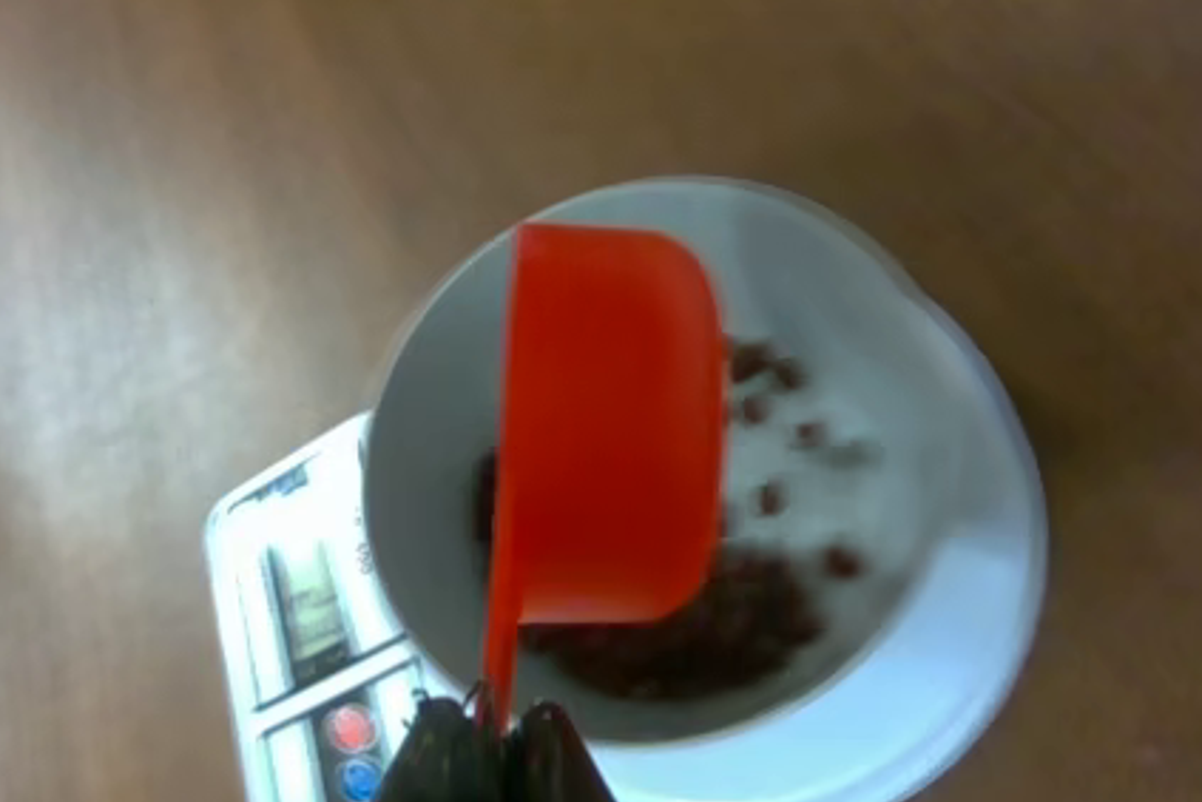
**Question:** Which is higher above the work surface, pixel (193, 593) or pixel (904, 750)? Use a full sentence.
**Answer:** Of pixel (193, 593) and pixel (904, 750), pixel (904, 750) is higher.

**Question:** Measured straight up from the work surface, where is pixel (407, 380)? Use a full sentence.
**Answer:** Relative to the work surface, the height of pixel (407, 380) is 0.083 m.

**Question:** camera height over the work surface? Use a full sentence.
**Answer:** The camera is 0.253 m above the work surface.

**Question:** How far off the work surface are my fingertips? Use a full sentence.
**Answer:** To bring its tips level with the work surface, the hand must descend 0.159 m.

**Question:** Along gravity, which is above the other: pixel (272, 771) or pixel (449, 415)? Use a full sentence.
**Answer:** Of pixel (272, 771) and pixel (449, 415), pixel (449, 415) is higher.

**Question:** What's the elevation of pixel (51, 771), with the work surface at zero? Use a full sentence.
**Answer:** Measured up from the work surface, pixel (51, 771) is at 0.000 m.

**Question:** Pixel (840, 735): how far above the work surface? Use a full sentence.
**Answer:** Measured up from the work surface, pixel (840, 735) is at 0.038 m.

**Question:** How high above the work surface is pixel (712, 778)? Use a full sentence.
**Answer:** Relative to the work surface, the height of pixel (712, 778) is 0.037 m.

